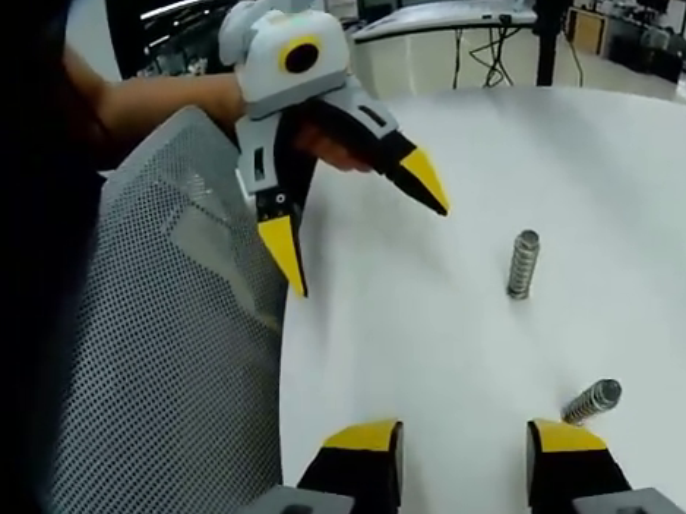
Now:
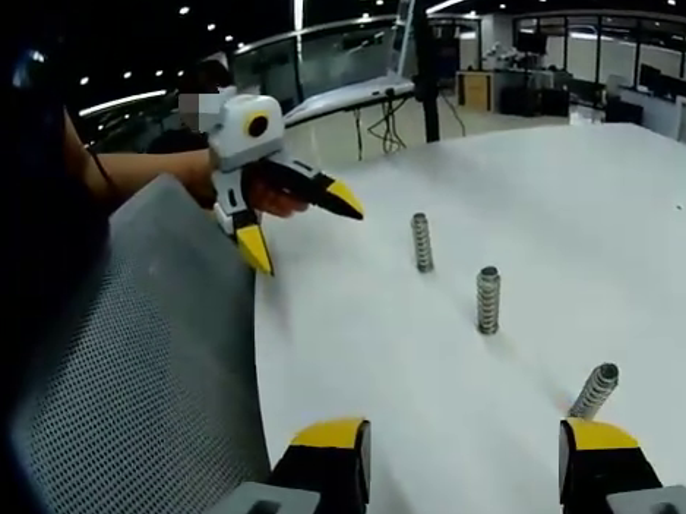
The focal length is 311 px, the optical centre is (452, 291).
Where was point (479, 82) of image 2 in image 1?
[591, 23]
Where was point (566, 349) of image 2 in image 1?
[645, 466]
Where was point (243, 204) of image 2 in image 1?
[273, 174]
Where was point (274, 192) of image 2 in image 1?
[330, 140]
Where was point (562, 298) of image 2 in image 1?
[666, 389]
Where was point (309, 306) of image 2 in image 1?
[355, 309]
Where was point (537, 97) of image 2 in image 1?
[649, 54]
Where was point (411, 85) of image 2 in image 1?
[533, 17]
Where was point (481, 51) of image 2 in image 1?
out of view
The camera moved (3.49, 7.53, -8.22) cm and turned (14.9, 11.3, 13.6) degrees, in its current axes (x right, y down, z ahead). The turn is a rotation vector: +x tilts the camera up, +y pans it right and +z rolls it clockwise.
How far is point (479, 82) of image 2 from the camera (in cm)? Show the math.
In image 1: (591, 23)
Lens distortion: too large to triangulate
Estimated depth: about 412.0 cm
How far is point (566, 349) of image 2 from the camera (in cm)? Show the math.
In image 1: (645, 466)
Lens distortion: too large to triangulate
Estimated depth: about 22.2 cm
